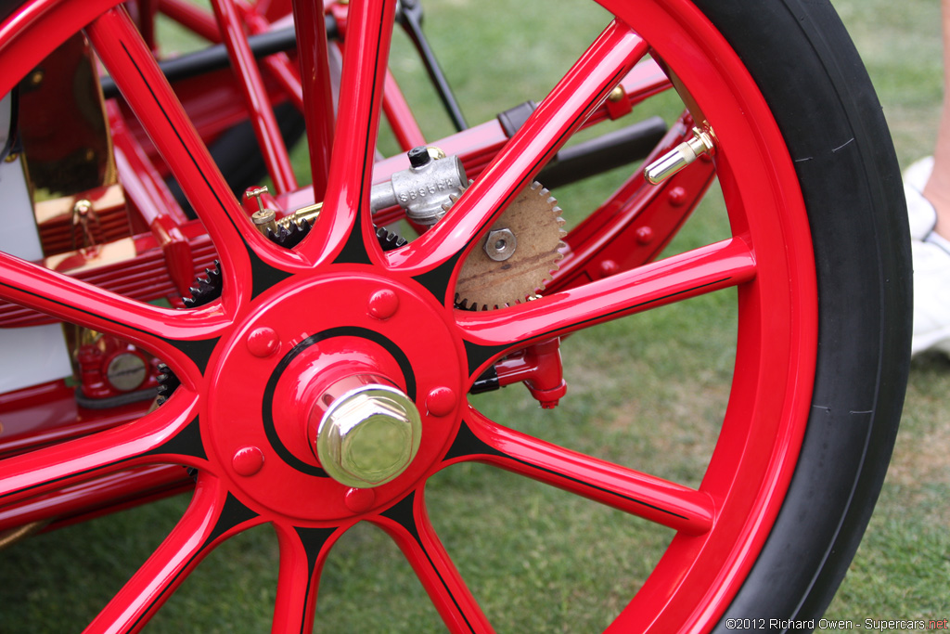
Query: Is the wheel hub near (335, 394) more than 5 inches wide, edge to edge?
Result: Yep.
Query: If I drew a straight line from the hub bolt near (365, 433) to the shoe near (917, 199), how long would it be? Use a full sentence.
Result: Going straight from the hub bolt near (365, 433) to the shoe near (917, 199) covers 33.8 inches.
Query: Let's figure out how wide the hub bolt near (365, 433) is. Use a full sentence.
Result: The hub bolt near (365, 433) has a width of 3.0 inches.
Query: How long is the metal gear near (517, 262), as best you can tell? Use a full sentence.
Result: The actual length of the metal gear near (517, 262) is close to 4.3 inches.
Query: Where along the depth axis is the metal gear near (517, 262), counting from the camera? Use a full sentence.
Result: The range from the camera to the metal gear near (517, 262) is 39.4 inches.
Query: How far is the shoe near (917, 199) from me, looking through this camera? Use a full sentence.
Result: The camera is separated from the shoe near (917, 199) by 57.3 inches.
